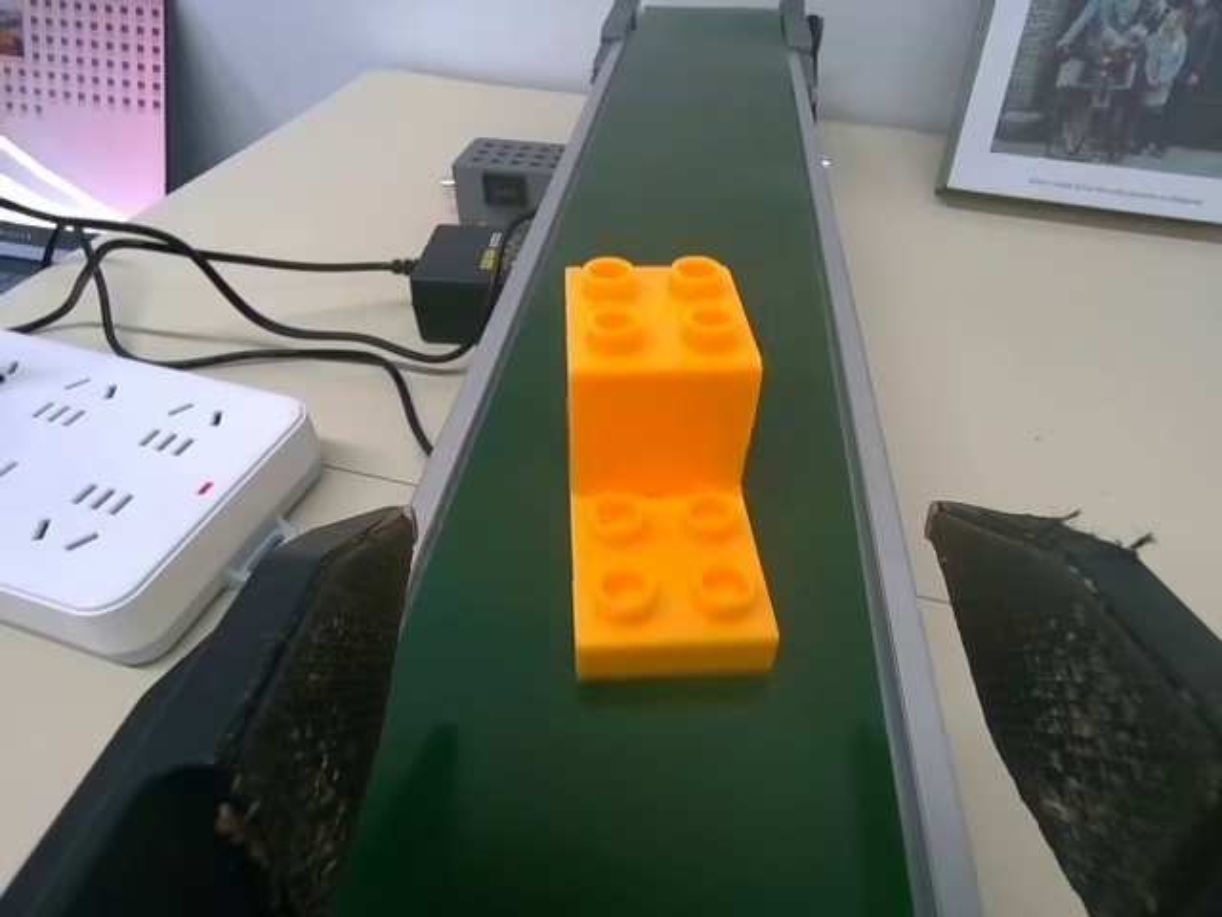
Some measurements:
Question: For a two-finger grasp, how wide is the block at (665,459)?
Answer: ~3.0 centimetres

Question: I'm trying to tell which is farther from the camera, the block at (665,459) or the white power strip at (115,490).
Answer: the white power strip

Question: How long is the block at (665,459) at its longest point?
Answer: ~7.3 centimetres

